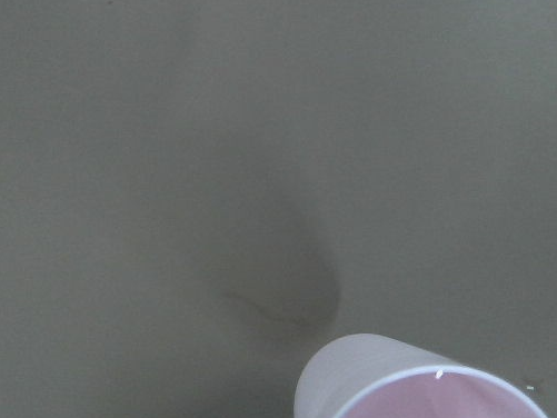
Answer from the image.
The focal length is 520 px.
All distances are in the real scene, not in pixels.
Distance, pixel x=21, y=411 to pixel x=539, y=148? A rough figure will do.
Straight line: 30 centimetres.

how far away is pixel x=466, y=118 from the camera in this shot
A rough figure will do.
About 27 centimetres.

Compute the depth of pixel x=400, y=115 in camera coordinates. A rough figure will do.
It's 27 centimetres away.

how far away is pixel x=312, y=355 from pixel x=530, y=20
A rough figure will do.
Estimated: 21 centimetres.

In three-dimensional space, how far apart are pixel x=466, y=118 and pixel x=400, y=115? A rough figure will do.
Roughly 4 centimetres in a straight line.

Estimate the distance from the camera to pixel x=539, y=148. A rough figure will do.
Approximately 28 centimetres.

